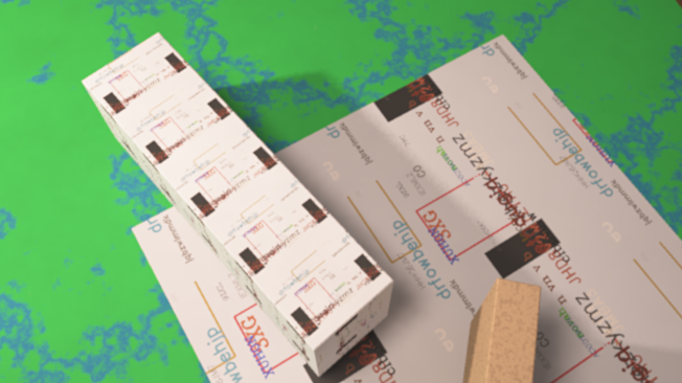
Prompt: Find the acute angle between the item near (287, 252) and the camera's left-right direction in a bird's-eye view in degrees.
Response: About 49°.

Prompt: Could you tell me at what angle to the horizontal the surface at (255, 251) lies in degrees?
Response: About 0°.

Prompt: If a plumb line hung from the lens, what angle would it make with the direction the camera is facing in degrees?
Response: About 25°.

